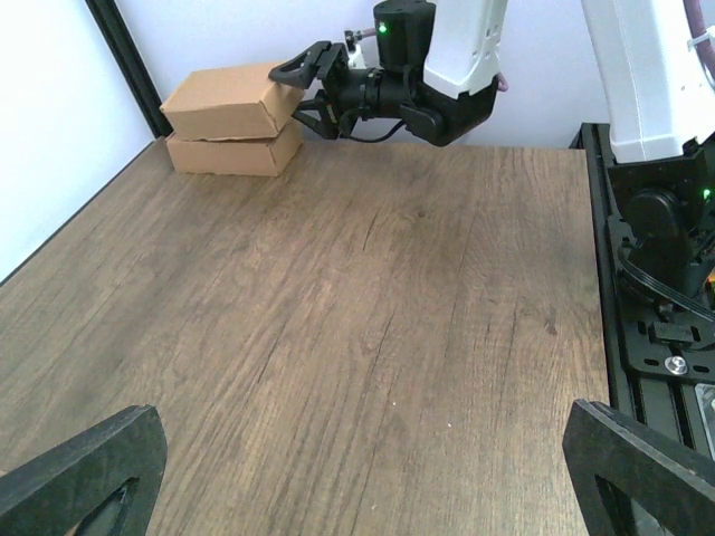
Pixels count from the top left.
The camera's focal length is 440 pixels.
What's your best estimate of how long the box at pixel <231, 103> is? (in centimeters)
20.0 cm
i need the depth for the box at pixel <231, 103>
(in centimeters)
56.5 cm
